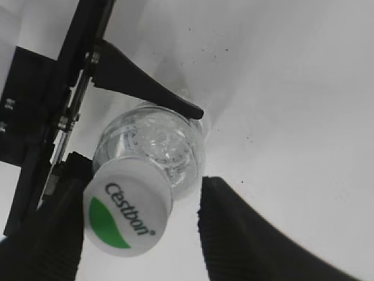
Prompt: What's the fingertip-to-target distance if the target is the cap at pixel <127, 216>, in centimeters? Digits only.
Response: 0.9

